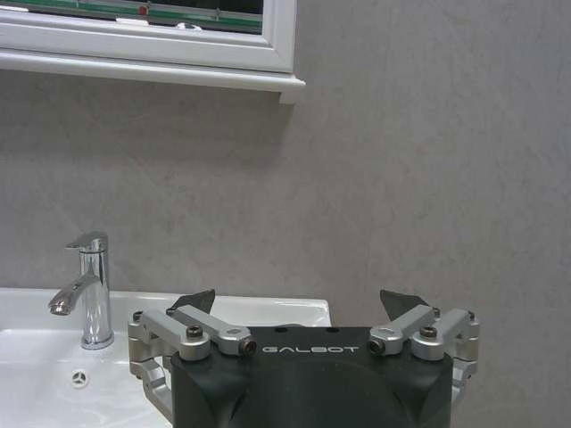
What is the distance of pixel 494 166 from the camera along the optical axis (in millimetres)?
677

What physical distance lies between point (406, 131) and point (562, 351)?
0.591 metres

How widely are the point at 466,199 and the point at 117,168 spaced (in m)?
0.663

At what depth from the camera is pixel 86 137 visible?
1.997 feet

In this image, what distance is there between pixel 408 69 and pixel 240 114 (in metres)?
0.321

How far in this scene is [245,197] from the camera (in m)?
0.646

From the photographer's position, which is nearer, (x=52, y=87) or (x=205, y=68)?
(x=205, y=68)

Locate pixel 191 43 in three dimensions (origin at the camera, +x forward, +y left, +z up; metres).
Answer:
(0.496, 0.128, 0.249)

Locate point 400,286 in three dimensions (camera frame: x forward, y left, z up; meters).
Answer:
(0.698, -0.240, -0.142)

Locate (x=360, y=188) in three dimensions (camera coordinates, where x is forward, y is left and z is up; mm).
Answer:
(662, -152, 53)

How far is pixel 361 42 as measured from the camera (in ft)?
2.052

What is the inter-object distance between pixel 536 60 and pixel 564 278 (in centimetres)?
44.7

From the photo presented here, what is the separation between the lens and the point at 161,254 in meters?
0.648

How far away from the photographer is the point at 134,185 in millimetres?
626

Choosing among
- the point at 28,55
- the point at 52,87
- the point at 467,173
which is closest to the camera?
the point at 28,55

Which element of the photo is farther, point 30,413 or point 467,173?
point 467,173

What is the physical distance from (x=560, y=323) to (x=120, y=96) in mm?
987

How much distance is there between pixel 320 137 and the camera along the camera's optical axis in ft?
2.108

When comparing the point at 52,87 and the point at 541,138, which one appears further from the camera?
the point at 541,138

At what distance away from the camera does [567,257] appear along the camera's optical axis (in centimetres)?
71.4

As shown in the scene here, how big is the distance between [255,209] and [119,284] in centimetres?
29.2

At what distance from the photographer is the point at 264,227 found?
656 mm

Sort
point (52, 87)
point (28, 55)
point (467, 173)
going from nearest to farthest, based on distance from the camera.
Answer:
1. point (28, 55)
2. point (52, 87)
3. point (467, 173)
